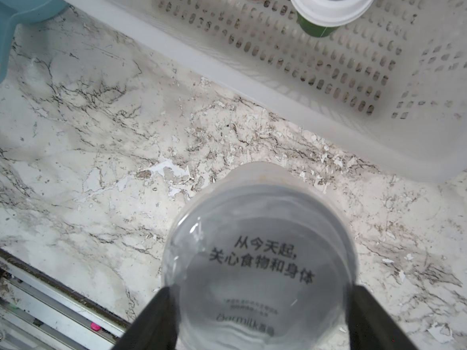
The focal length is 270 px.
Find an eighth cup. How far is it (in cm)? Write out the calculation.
Pixel: (258, 247)
Edges: (175, 219), (334, 330)
Size in pixels = sqrt((334 - 175)^2 + (330 - 219)^2) = 194 px
Real size ≈ 6.2 cm
Depth = focal length * real size / size in pixels = 270 * 6.2 / 194 = 8.6 cm
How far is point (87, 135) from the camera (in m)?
0.305
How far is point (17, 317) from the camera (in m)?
0.313
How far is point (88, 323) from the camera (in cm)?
31.1
